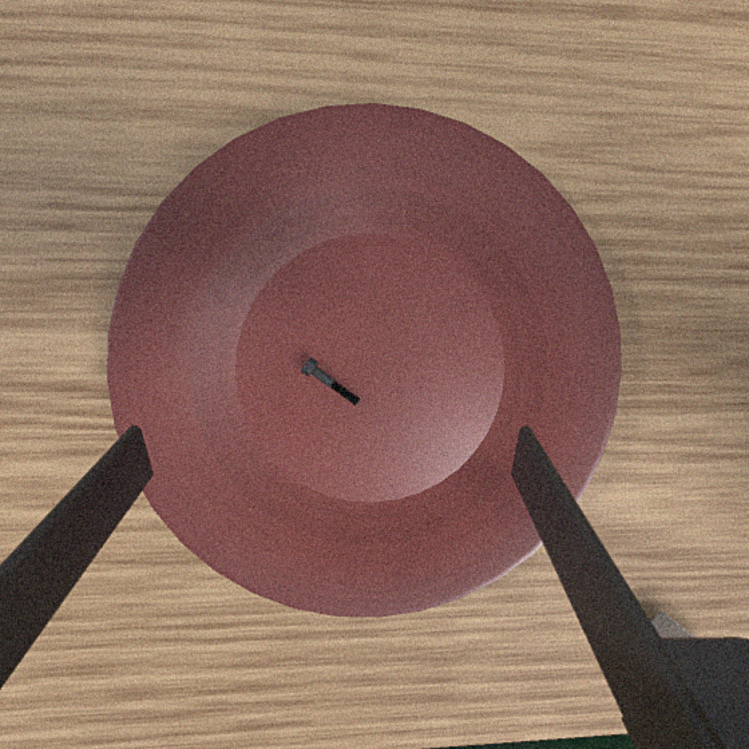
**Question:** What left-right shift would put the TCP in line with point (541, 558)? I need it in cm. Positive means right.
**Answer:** 10.5

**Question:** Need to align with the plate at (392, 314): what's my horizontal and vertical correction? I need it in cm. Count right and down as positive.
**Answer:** (2.1, -0.3)

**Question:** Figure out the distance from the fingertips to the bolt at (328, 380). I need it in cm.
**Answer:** 9.4

